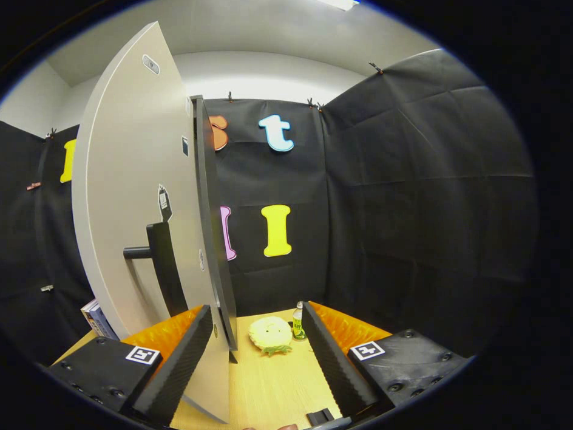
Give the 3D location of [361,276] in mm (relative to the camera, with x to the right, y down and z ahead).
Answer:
(395, 351, 927)

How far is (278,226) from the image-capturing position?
102.0 cm

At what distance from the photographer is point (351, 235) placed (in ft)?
3.273

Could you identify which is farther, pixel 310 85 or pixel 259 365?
pixel 310 85

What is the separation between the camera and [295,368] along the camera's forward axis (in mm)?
439

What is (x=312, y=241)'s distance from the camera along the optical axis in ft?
3.562

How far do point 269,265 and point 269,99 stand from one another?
3.670 ft

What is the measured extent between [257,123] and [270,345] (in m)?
1.174

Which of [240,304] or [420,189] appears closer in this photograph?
[420,189]

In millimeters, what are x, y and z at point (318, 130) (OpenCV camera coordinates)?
(215, -584, 1108)

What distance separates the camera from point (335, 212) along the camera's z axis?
3.556 ft

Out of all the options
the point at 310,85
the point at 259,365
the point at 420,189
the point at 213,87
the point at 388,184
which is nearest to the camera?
the point at 259,365

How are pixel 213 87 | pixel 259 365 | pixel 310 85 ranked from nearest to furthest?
pixel 259 365 < pixel 213 87 < pixel 310 85

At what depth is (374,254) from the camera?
0.862 meters

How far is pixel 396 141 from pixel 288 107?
0.687 metres

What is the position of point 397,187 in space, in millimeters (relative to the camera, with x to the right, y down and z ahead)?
(471, -132, 740)

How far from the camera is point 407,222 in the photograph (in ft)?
2.322

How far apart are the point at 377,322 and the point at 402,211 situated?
621mm

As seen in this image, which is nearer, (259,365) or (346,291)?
(259,365)

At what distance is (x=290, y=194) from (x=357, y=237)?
16.92 inches

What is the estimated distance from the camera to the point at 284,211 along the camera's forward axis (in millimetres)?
1028

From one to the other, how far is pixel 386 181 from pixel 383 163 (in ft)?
0.304

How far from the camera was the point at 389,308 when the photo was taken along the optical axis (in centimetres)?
74.0
